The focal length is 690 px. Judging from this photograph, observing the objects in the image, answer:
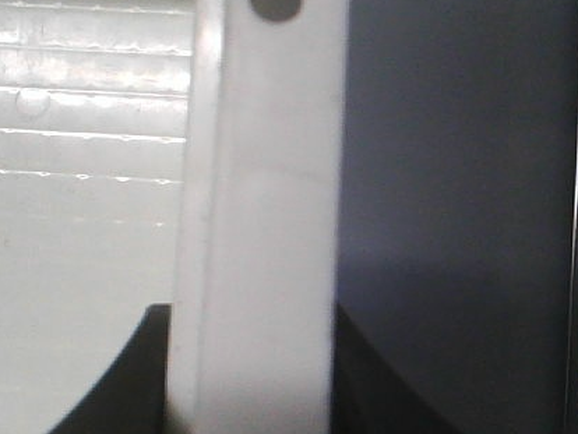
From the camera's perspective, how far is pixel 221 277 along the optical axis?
0.258 feet

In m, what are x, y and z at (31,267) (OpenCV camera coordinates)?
(-0.107, 0.021, 0.286)

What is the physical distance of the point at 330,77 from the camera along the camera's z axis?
7.9 cm

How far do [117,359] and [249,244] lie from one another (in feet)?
0.095

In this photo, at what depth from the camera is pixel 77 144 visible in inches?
11.32

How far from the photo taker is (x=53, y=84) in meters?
0.287

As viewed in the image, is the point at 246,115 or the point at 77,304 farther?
the point at 77,304

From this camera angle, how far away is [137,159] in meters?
0.286

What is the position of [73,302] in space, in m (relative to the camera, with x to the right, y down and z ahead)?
(-0.089, 0.035, 0.284)

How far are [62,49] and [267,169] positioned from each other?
237 millimetres

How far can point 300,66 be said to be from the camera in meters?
0.079

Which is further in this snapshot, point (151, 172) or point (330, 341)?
point (151, 172)

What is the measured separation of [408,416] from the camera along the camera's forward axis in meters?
0.083

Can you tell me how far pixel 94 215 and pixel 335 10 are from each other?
0.226 meters

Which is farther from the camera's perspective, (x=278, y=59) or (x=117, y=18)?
(x=117, y=18)

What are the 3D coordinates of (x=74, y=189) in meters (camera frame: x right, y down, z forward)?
(-0.090, -0.012, 0.287)

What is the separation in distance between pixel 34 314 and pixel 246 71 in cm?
23.6

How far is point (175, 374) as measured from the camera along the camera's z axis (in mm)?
81

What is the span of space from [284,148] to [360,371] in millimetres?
32

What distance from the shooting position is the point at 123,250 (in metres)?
0.286

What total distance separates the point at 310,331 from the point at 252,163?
0.020 metres
